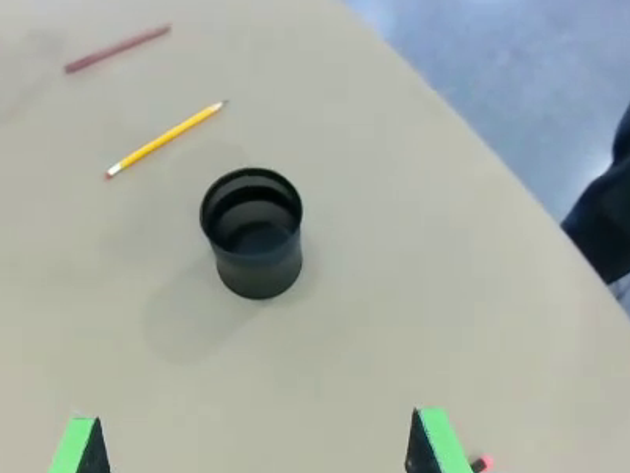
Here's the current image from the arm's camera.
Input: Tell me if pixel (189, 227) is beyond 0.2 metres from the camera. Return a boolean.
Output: true
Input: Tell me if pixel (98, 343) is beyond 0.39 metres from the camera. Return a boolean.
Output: true
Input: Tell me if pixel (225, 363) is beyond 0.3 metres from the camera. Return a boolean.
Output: true
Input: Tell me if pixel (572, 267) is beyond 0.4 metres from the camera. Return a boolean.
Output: true
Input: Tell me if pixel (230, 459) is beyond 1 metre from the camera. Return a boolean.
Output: false
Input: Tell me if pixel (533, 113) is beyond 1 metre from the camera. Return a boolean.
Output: true
